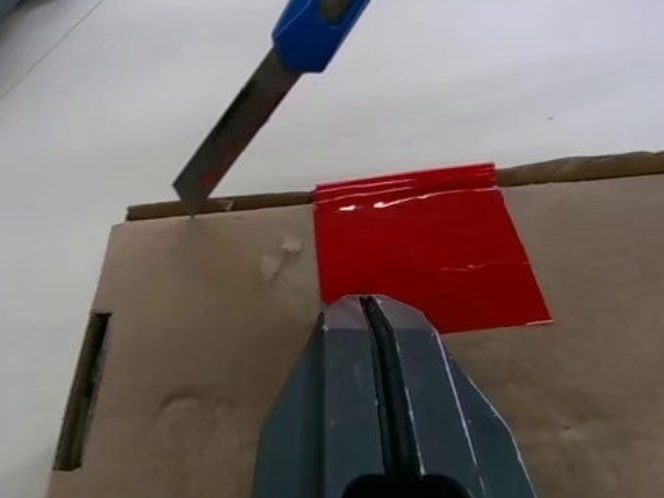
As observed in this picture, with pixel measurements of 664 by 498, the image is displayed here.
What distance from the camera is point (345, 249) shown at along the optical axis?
12.1 centimetres

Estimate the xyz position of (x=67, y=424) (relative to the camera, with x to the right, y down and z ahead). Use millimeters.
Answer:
(-49, 32, 95)

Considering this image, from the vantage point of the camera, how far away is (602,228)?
119 millimetres

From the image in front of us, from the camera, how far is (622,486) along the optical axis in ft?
0.267

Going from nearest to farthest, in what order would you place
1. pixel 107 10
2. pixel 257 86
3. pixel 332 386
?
1. pixel 332 386
2. pixel 257 86
3. pixel 107 10

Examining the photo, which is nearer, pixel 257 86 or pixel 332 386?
pixel 332 386

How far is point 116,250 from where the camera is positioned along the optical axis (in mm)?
127

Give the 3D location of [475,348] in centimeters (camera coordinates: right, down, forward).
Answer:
(2.7, 1.9, 10.1)

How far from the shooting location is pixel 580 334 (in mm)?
102

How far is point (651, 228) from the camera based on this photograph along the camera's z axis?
0.385 feet

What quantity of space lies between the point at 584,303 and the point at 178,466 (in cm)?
8.4

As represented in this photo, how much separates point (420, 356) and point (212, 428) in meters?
0.043

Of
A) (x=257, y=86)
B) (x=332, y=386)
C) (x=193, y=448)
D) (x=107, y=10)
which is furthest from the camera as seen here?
(x=107, y=10)

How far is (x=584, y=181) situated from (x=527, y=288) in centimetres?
3.5

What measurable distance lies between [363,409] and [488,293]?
5.6 centimetres

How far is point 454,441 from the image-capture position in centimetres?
6.0

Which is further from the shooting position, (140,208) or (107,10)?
(107,10)

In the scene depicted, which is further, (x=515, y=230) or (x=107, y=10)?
(x=107, y=10)

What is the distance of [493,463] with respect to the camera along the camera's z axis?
2.31 inches

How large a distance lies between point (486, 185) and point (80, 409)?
0.330ft

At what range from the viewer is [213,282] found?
0.118m

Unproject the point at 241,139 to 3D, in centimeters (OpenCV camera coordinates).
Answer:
(-2.1, -2.6, 12.8)
